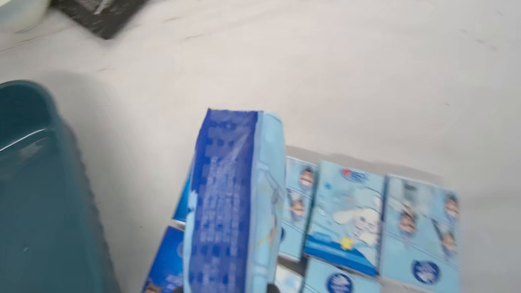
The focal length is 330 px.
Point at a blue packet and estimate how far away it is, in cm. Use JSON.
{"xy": [344, 228], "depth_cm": 24.9}
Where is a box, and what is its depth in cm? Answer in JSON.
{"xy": [420, 240], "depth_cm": 24.0}
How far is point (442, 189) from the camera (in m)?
0.254
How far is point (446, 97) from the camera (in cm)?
32.0
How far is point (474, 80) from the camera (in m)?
0.325
